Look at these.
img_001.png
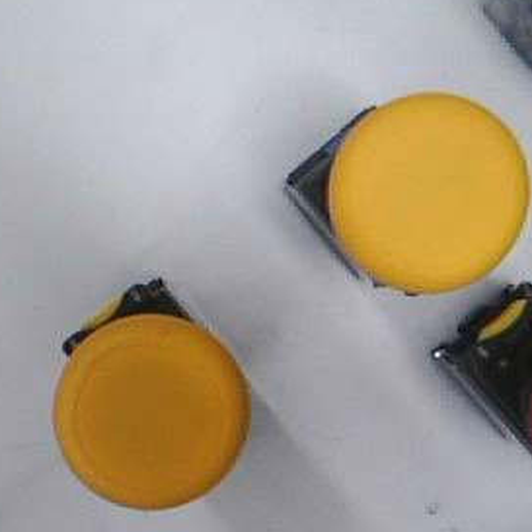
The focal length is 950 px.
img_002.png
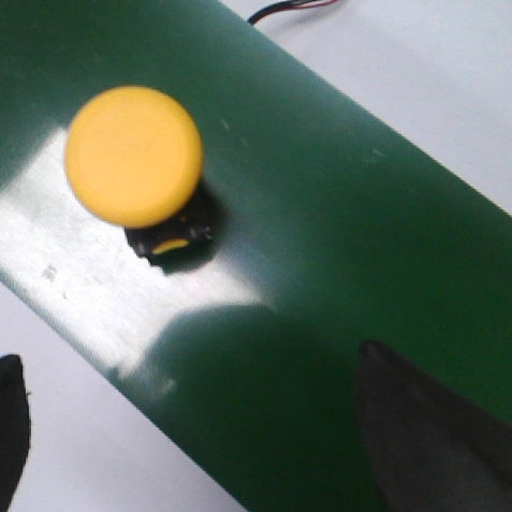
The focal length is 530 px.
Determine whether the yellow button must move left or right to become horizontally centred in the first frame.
right

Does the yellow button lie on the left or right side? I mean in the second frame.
left

